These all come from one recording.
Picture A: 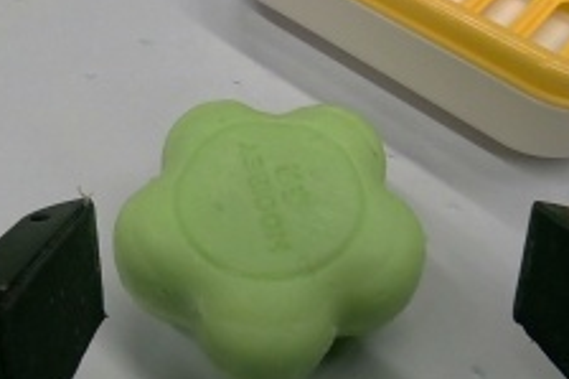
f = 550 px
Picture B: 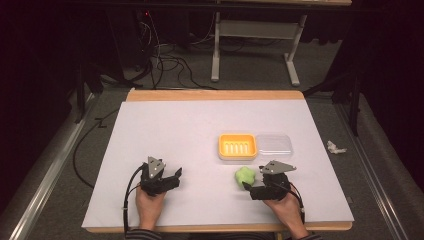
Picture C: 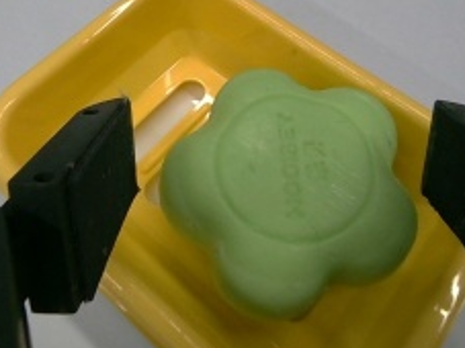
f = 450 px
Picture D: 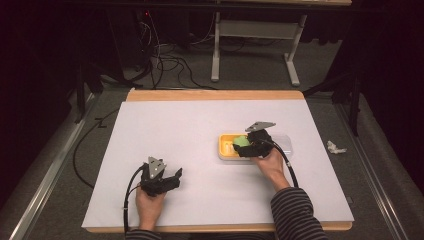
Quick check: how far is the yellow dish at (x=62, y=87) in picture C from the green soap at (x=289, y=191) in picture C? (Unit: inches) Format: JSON {"estimate_in": 3.1}
